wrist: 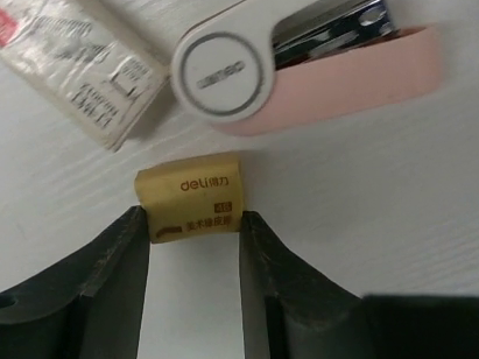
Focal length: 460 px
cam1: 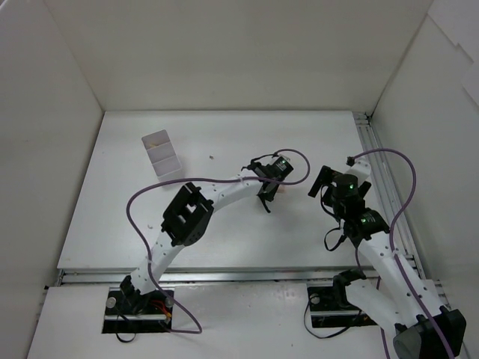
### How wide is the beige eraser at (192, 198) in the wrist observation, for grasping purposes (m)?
0.032 meters

